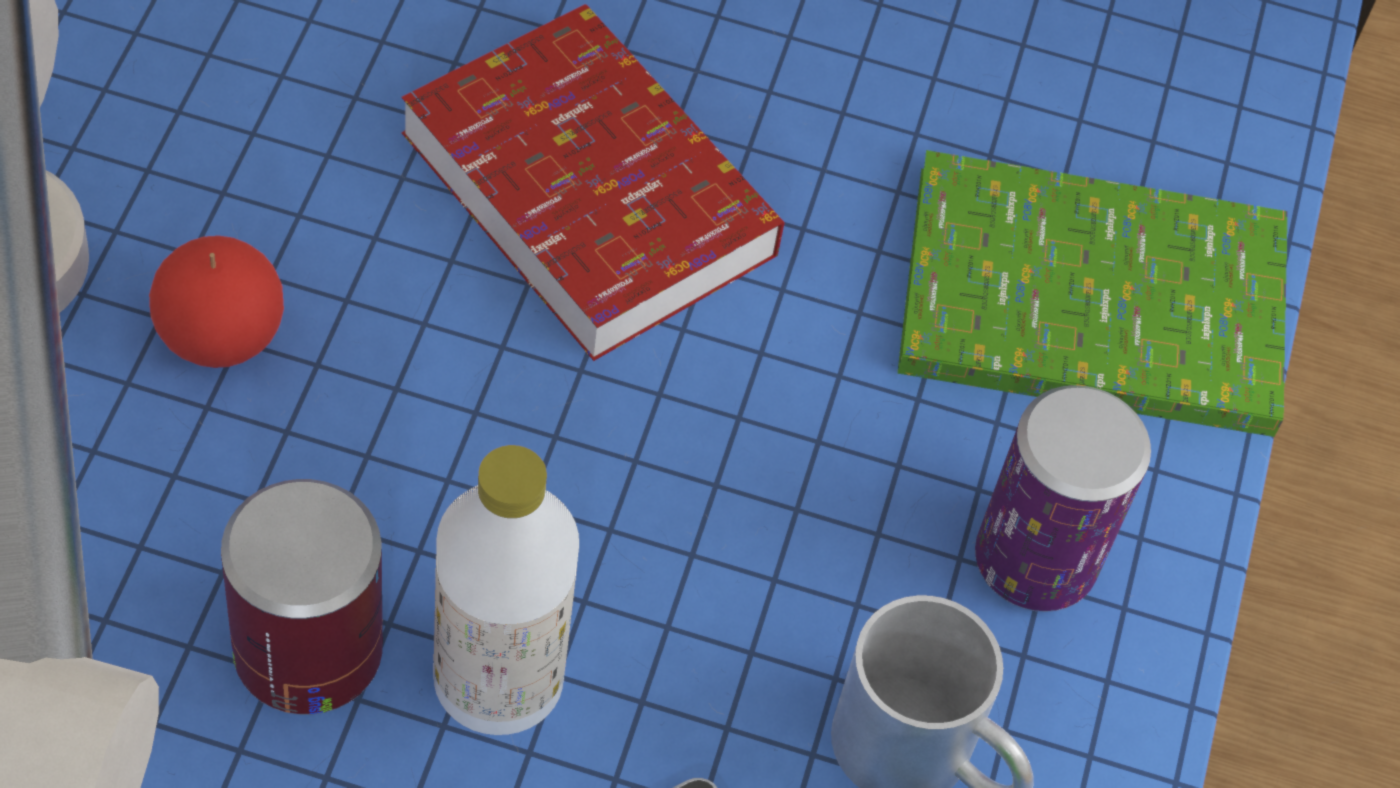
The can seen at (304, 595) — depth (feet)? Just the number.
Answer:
4.0
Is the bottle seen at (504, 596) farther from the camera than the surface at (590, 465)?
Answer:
no
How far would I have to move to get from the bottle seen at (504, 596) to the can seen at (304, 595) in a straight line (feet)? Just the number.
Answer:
0.3
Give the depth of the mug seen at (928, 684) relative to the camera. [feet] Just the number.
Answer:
4.4
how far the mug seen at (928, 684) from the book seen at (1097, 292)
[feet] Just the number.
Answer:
0.9
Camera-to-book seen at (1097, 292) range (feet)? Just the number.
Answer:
4.8
